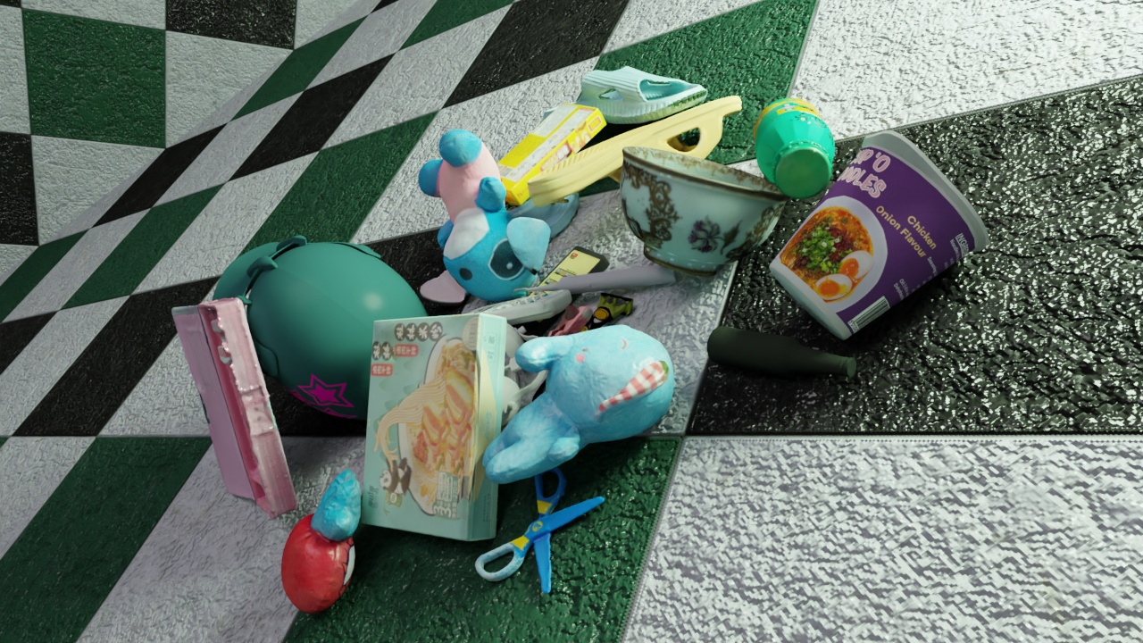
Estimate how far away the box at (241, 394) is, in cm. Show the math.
Opposite edges: (210, 301), (271, 517)
True span ≈ 24.5 cm
Span in pixels = √((271 − 210)² + (517 − 301)²) = 224 px
Focal length ≈ 820 px
Distance = focal length × true span ÷ span in pixels = 820 × 24.5 ÷ 224 = 89.7 cm
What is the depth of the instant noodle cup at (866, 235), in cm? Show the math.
Opposite edges: (807, 311), (944, 174)
True span ≈ 14.8 cm
Span in pixels = √((944 − 807)² + (311 − 174)²) = 194 px
Distance = focal length × true span ÷ span in pixels = 820 × 14.8 ÷ 194 = 62.6 cm
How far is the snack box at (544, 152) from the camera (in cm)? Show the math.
Opposite edges: (505, 201), (601, 111)
True span ≈ 15.7 cm
Span in pixels = √((601 − 505)² + (201 − 111)²) = 132 px
Distance = focal length × true span ÷ span in pixels = 820 × 15.7 ÷ 132 = 97.5 cm
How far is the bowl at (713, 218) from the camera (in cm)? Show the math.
Opposite edges: (620, 179), (779, 219)
True span ≈ 15.3 cm
Span in pixels = √((779 − 620)² + (219 − 179)²) = 164 px
Distance = focal length × true span ÷ span in pixels = 820 × 15.3 ÷ 164 = 76.5 cm
